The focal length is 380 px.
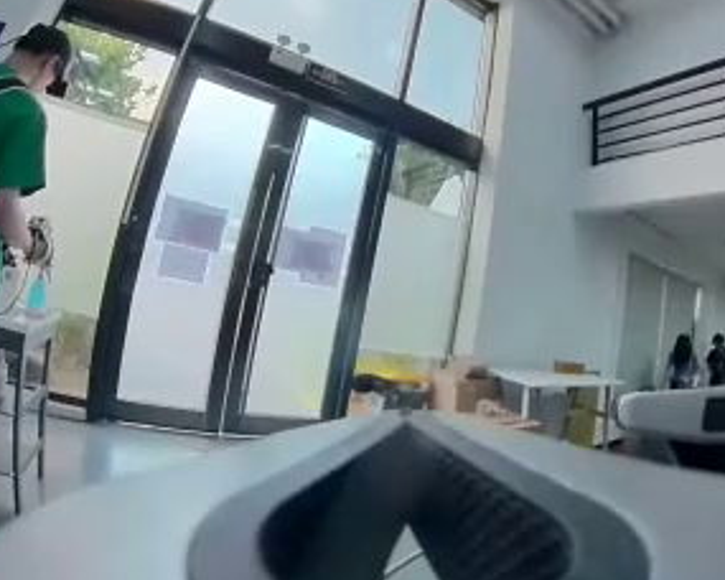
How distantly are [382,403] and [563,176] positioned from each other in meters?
2.738

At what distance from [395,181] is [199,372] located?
1974 millimetres

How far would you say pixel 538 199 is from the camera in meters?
3.218

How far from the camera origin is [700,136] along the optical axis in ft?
7.938

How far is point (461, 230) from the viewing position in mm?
3217

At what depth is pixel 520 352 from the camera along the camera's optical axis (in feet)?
10.534

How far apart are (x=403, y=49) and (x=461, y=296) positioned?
221.7 centimetres

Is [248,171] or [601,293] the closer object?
[248,171]

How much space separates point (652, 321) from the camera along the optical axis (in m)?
4.714

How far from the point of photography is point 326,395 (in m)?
2.801

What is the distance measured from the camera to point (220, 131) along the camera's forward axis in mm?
2345

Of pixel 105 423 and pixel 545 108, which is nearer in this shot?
pixel 105 423

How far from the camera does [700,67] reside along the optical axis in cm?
231.0

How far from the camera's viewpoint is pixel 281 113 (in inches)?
98.18

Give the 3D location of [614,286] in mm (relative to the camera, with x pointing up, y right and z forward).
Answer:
(-36, 2854, 3846)

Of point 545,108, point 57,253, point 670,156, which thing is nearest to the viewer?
point 57,253

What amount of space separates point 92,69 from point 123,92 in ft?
0.878

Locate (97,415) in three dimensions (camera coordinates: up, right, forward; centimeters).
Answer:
(-81.1, -161.8, 214.9)

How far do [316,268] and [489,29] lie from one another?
10.021 ft

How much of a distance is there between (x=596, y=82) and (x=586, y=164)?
1066mm

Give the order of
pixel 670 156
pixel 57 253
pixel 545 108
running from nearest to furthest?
pixel 57 253 < pixel 670 156 < pixel 545 108

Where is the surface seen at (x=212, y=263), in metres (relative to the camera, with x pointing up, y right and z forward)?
(0.155, -0.966, 2.418)
